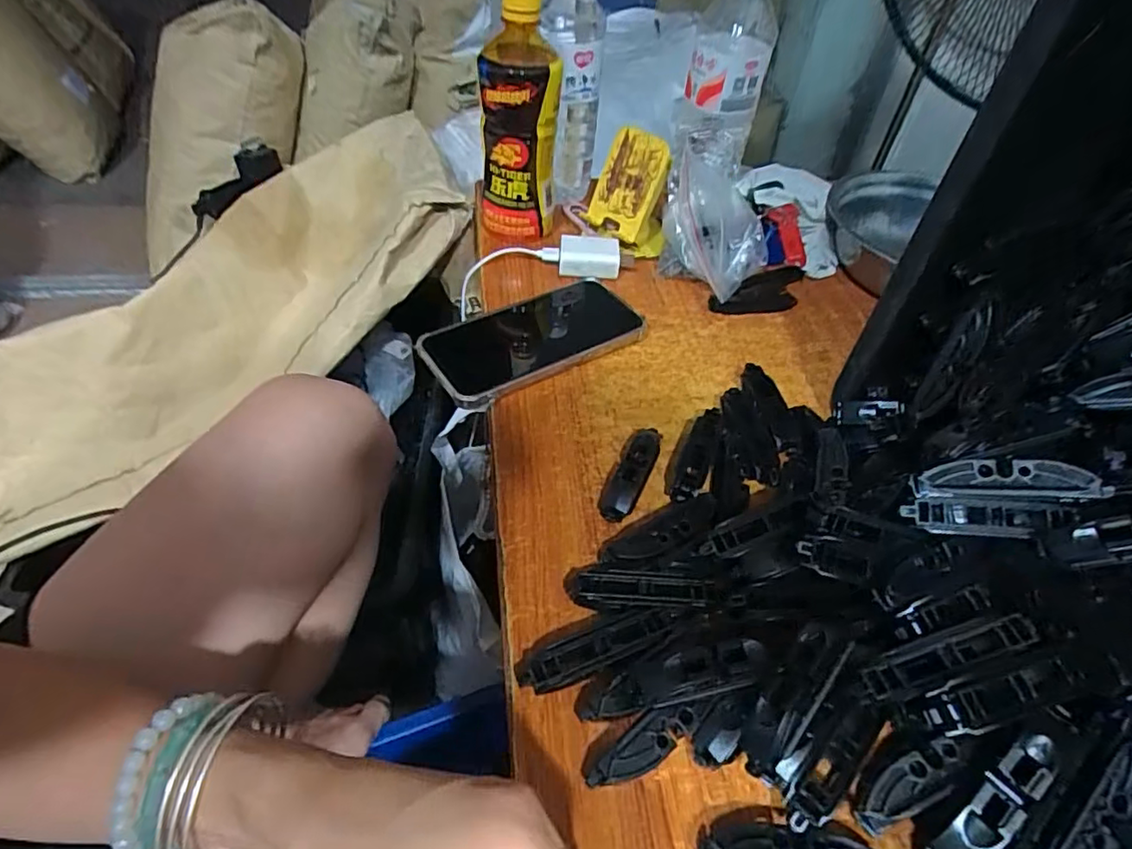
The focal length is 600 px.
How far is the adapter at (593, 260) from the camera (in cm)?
54.3
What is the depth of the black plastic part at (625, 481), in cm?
38.1
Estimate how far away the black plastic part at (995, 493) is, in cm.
29.6
